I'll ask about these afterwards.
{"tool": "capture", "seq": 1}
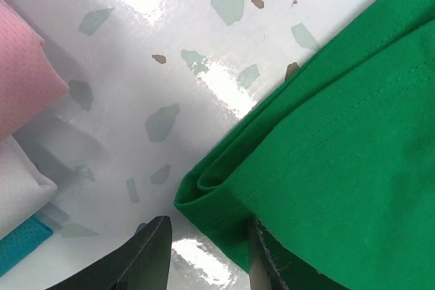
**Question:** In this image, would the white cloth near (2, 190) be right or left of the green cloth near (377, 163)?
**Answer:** left

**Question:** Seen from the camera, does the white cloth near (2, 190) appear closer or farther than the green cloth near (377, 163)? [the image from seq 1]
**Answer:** closer

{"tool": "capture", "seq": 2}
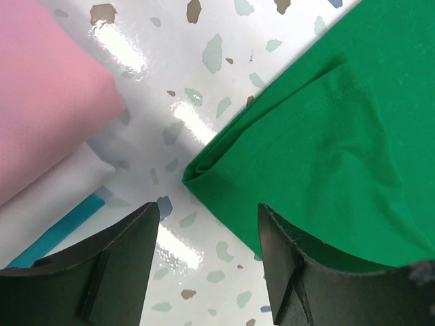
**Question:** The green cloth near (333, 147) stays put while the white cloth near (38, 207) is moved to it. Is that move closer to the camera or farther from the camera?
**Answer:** farther

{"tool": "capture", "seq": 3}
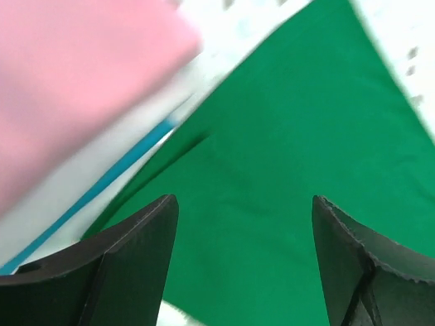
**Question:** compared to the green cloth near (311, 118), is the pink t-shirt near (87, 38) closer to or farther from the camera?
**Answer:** closer

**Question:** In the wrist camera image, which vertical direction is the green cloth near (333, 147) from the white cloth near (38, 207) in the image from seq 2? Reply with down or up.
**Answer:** up

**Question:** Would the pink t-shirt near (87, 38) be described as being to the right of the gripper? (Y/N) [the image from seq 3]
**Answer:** N

